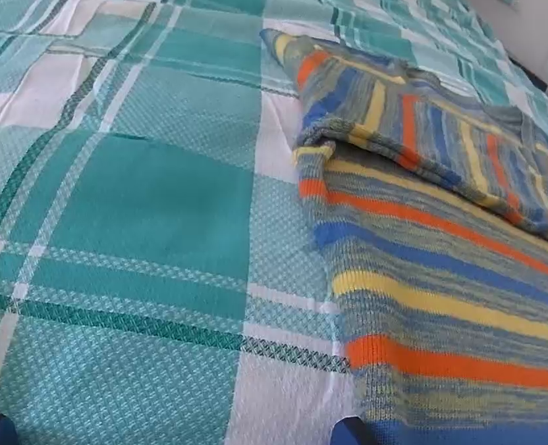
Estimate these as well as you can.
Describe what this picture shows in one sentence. A striped knit garment lies partly folded on a plaid cloth, with dark gripper tips just visible at the bottom edge.
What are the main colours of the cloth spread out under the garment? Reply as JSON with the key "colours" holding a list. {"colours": ["teal", "white"]}
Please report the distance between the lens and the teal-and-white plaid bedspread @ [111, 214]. I'd say 138mm.
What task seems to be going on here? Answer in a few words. Folding a piece of clothing.
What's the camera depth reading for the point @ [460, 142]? I'd estimate 289mm.
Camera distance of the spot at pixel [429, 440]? Roughly 107mm.
